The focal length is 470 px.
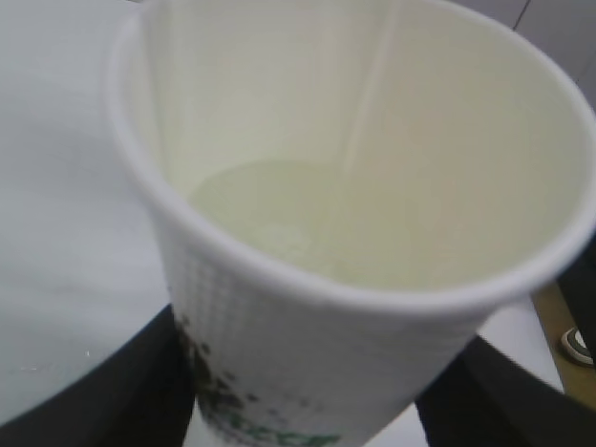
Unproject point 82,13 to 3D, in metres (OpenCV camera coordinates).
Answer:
(-0.212, -0.206, 0.460)

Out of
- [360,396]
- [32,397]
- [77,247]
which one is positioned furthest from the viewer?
[77,247]

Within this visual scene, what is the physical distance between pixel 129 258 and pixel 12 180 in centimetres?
9.1

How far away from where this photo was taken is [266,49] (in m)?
0.103

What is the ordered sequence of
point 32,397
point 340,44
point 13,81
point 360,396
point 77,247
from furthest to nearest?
point 13,81 → point 77,247 → point 32,397 → point 340,44 → point 360,396

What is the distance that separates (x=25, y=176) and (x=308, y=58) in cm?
23.9

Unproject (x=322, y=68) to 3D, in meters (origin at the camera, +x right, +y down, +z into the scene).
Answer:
(0.006, -0.037, 0.110)

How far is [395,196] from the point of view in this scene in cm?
12.1

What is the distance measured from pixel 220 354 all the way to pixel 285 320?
2.3 centimetres

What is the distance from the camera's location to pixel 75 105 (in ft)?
1.127

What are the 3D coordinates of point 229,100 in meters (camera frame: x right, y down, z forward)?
(-0.016, -0.028, 0.107)

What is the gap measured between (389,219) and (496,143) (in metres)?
0.038

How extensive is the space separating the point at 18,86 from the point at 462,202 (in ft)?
1.170

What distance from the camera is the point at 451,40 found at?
9.4 centimetres

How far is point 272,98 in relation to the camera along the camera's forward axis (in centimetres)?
11.3

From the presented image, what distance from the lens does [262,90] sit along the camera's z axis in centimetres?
11.0

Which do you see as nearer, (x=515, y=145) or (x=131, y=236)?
(x=515, y=145)

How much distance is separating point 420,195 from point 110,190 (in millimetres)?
226

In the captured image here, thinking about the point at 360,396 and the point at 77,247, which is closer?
the point at 360,396

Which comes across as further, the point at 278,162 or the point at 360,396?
the point at 278,162

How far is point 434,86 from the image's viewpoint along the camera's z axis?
10.1 centimetres

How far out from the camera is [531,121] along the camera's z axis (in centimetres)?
8.5

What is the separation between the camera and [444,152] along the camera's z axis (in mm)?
105
